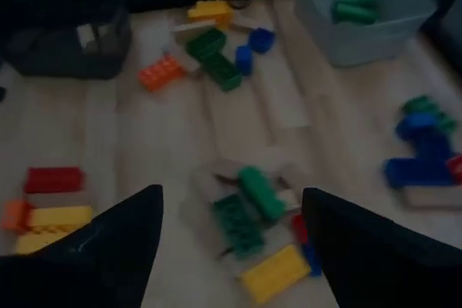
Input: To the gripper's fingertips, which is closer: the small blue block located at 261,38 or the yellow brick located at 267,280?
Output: the yellow brick
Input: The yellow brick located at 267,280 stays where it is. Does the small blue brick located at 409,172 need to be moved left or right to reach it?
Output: left
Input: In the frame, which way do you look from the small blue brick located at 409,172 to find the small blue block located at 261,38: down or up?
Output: up
